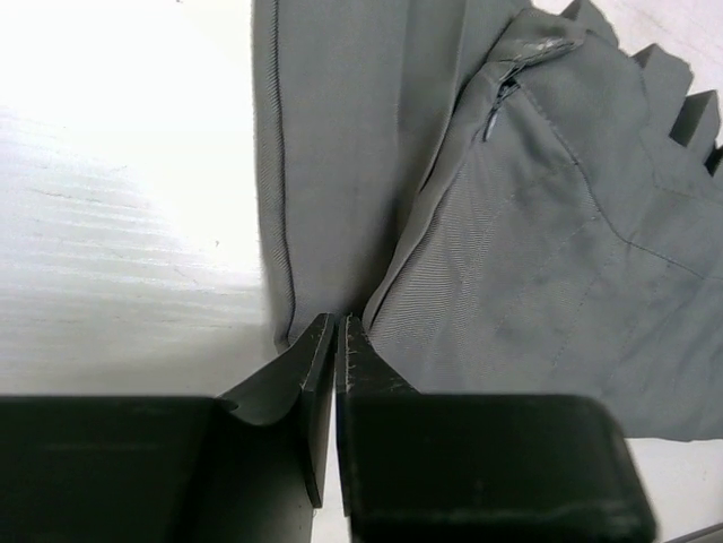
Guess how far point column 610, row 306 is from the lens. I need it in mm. 265 millimeters
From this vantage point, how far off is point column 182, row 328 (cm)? 16.7 centimeters
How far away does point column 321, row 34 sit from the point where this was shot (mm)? 165 millimeters
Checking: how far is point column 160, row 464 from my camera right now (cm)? 3.1 centimeters
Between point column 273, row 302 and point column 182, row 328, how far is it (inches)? 1.4 inches
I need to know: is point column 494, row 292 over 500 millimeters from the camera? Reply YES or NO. NO
